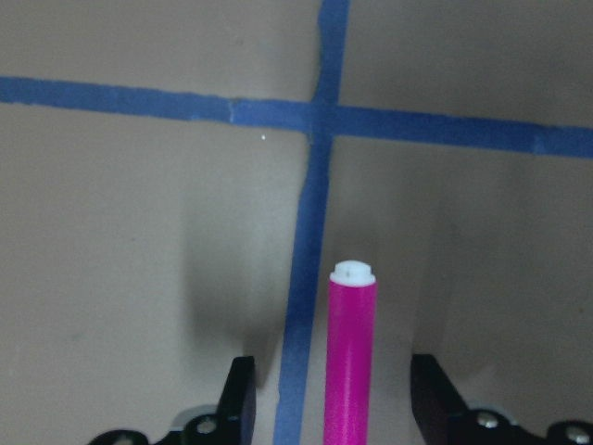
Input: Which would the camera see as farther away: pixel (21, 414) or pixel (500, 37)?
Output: pixel (21, 414)
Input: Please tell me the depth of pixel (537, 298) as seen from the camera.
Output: 14.9 centimeters
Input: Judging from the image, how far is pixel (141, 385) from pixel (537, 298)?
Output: 14.8 centimeters
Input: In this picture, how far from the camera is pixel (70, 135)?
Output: 15.4 centimeters
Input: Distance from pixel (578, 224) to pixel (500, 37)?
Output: 6.8 centimeters
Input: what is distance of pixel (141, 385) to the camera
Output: 16.4 centimeters
